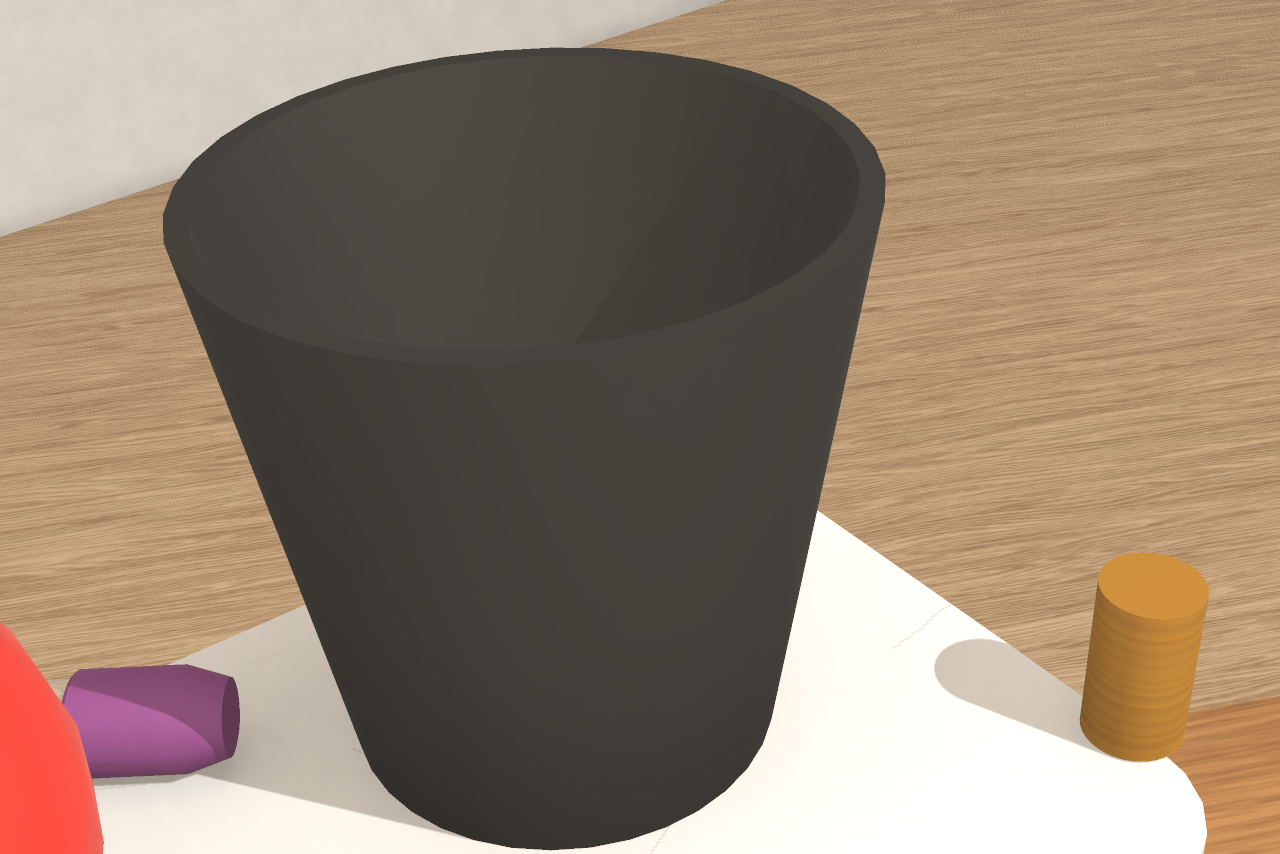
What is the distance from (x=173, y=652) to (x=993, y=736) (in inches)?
79.42

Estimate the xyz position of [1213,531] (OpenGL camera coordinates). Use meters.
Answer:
(0.729, -0.133, -2.287)

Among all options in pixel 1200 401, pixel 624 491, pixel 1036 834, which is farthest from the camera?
pixel 1200 401

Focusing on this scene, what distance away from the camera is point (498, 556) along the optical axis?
199 millimetres

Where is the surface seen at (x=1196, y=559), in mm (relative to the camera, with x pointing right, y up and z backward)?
(693, -165, -2241)

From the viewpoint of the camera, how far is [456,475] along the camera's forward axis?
0.191 meters

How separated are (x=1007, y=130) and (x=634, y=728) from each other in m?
3.241

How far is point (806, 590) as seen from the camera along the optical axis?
28.0cm

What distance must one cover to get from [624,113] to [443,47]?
11.108 feet

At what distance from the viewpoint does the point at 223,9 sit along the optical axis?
3.206 metres

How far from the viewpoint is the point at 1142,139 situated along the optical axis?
3282 millimetres

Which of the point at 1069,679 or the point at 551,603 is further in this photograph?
the point at 1069,679

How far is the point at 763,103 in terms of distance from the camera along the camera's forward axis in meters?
0.238

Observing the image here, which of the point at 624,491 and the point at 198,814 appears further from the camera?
the point at 198,814

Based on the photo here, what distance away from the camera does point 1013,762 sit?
0.247m

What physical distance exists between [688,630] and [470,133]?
0.081 meters

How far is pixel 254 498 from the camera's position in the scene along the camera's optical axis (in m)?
2.425
